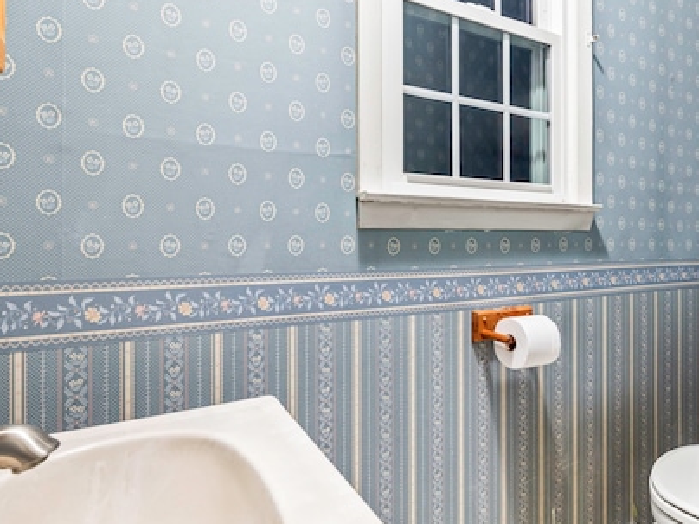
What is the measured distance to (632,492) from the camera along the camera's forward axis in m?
1.53

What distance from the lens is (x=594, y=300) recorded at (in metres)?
1.40

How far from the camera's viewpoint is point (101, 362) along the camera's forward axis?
91 cm

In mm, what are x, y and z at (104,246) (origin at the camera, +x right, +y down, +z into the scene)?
(-400, -29, 906)

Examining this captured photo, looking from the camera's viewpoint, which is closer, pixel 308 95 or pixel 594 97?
pixel 308 95

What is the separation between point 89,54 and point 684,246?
1.78 m

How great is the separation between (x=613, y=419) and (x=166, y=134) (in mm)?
1454

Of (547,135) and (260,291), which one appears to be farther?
(547,135)

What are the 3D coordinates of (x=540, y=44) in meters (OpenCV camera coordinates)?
(0.55, -0.63, 1.33)

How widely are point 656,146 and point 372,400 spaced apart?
1253 millimetres

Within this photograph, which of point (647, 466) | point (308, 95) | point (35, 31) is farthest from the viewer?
point (647, 466)

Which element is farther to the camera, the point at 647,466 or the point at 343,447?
the point at 647,466

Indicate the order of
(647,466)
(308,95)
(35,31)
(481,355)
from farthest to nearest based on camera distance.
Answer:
(647,466) > (481,355) > (308,95) > (35,31)

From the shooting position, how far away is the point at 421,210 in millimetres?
1120

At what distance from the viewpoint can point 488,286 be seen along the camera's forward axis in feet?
4.07

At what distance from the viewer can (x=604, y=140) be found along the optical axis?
4.57ft

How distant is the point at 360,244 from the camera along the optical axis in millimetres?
1093

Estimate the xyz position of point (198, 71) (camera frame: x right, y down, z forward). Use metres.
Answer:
(-0.27, -0.35, 0.94)

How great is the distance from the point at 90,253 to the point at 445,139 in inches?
31.9

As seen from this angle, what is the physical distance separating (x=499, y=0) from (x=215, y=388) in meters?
1.18

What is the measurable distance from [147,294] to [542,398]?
102 centimetres

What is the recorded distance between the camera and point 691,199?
159cm

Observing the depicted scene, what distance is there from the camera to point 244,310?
100cm
